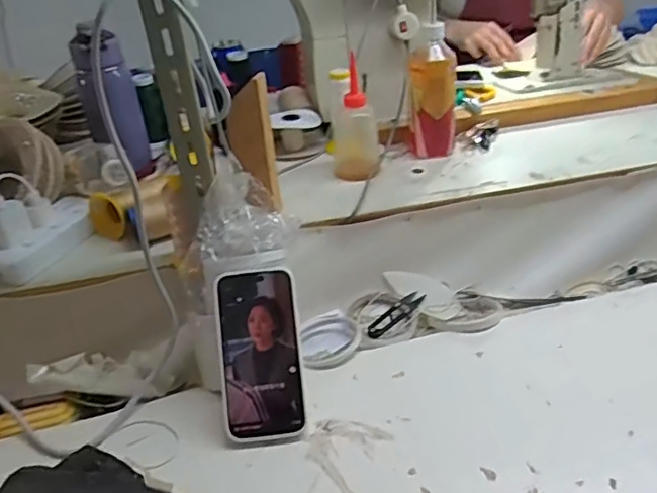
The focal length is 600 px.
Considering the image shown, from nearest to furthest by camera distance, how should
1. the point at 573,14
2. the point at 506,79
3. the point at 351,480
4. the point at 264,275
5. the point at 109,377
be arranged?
1. the point at 351,480
2. the point at 264,275
3. the point at 109,377
4. the point at 573,14
5. the point at 506,79

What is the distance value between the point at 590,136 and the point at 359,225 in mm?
396

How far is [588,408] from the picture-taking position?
599mm

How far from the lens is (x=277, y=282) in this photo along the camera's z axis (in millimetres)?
602

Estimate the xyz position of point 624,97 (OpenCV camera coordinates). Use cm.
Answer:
(49.0, -24.7, 98.7)

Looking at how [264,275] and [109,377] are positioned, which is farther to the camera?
[109,377]

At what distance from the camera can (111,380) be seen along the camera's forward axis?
682mm

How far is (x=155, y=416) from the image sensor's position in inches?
24.51

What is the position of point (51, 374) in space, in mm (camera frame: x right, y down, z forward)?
(-312, 144, 670)

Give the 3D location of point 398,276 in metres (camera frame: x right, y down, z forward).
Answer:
(0.092, 0.039, 0.781)

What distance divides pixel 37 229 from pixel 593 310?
68.4cm

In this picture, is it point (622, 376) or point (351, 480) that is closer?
point (351, 480)

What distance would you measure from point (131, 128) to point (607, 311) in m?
0.706

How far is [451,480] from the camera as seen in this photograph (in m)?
0.539

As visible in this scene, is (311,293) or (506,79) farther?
(506,79)

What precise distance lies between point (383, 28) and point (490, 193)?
30.9cm

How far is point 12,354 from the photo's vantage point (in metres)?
0.682

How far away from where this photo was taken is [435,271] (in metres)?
0.791

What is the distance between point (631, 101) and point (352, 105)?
1.682 feet

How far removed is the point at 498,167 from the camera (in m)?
0.858

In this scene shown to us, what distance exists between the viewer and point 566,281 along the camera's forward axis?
2.646ft

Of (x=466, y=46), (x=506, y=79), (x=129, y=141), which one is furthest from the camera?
(x=466, y=46)

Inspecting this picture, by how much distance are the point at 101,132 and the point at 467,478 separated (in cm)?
71.0
